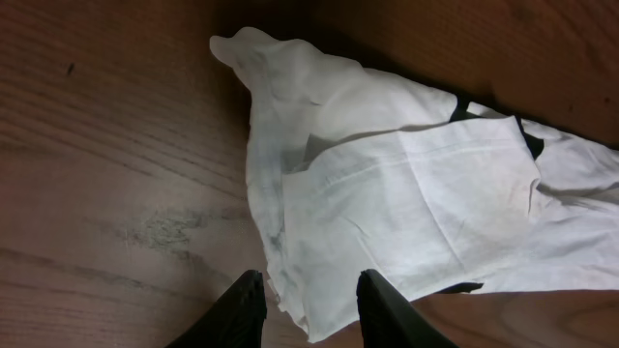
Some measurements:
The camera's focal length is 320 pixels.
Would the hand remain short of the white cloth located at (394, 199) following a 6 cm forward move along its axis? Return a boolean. true
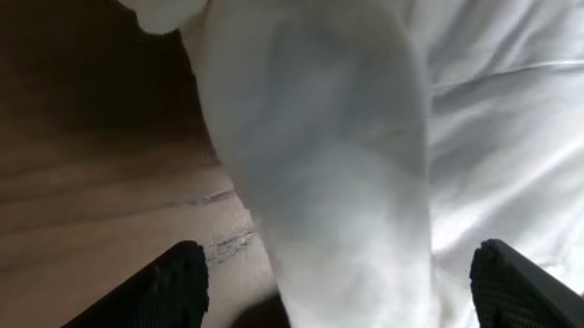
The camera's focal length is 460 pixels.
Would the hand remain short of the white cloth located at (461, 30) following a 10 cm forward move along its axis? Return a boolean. false
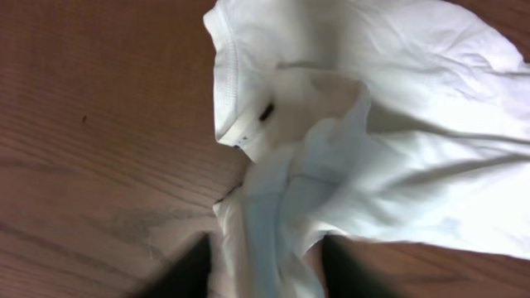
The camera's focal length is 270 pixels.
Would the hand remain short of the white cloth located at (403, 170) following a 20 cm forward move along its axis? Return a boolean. false
